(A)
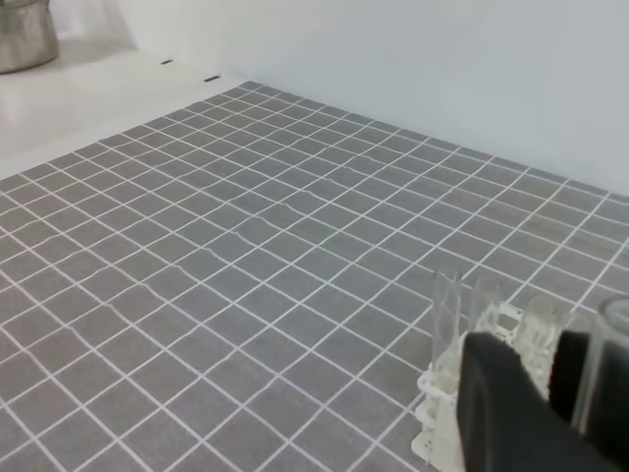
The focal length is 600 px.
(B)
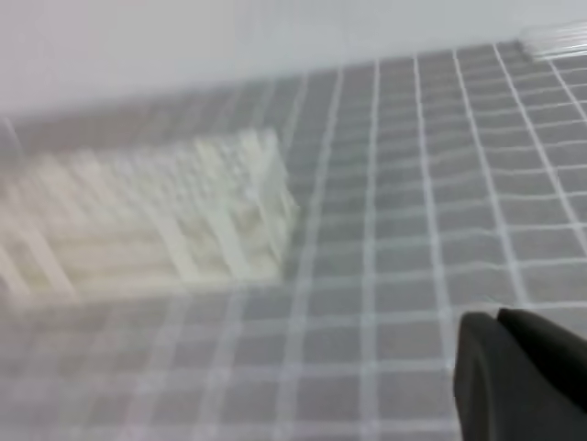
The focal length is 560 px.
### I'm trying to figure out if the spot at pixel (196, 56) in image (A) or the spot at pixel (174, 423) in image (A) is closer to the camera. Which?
The spot at pixel (174, 423) in image (A)

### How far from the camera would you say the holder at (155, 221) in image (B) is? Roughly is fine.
0.39 m

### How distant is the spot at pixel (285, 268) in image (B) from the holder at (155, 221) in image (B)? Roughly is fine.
0.10 m

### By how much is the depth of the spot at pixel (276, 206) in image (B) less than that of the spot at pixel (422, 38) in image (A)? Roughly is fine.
0.33 m

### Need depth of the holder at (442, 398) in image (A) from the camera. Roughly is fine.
0.37 m

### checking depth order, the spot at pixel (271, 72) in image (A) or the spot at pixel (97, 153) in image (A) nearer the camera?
The spot at pixel (97, 153) in image (A)

